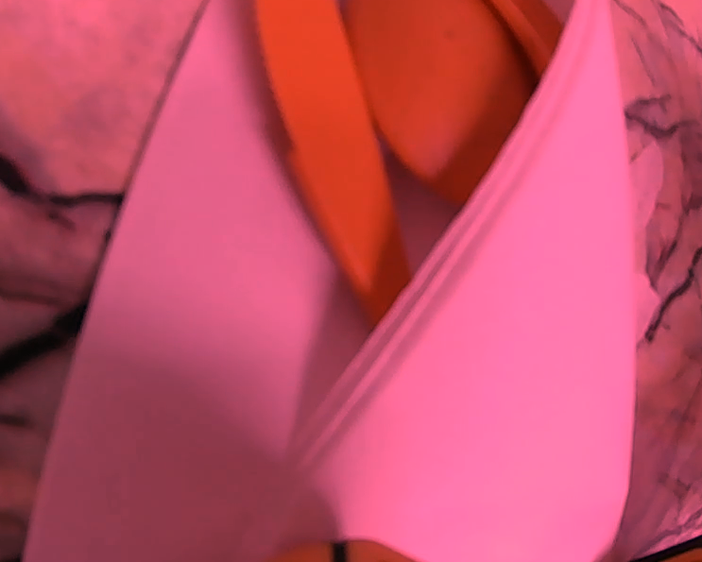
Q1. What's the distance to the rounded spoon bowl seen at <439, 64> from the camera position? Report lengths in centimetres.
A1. 8.1

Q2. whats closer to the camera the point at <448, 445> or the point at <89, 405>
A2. point at <89, 405>

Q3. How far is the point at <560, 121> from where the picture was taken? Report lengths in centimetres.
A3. 8.7

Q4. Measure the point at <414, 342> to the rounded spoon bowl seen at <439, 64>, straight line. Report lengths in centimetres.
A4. 3.8

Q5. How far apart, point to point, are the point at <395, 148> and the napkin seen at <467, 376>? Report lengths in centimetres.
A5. 3.6

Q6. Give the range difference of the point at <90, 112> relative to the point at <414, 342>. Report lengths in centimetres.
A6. -2.1

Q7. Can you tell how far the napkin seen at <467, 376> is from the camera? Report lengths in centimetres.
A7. 9.4

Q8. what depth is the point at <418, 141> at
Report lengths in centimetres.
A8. 8.2

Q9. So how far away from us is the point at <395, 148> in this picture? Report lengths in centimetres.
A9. 8.3

